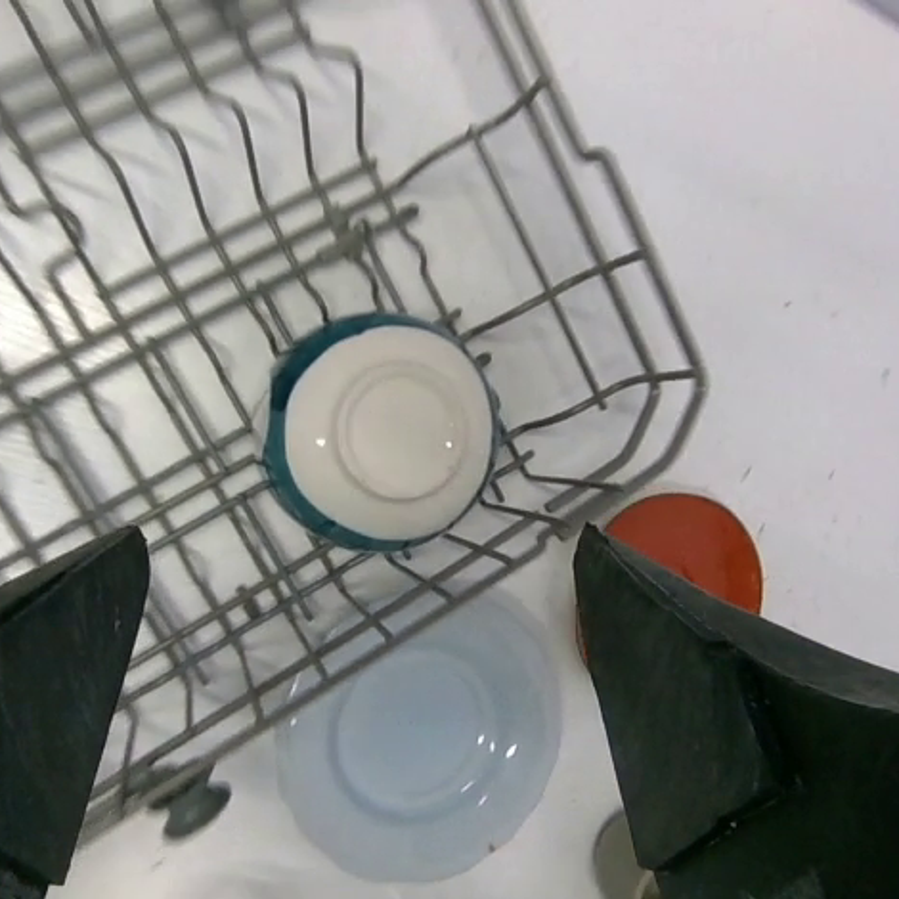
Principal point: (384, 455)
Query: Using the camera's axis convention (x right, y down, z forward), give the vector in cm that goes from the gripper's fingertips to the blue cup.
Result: 0.3, -2.8, 16.2
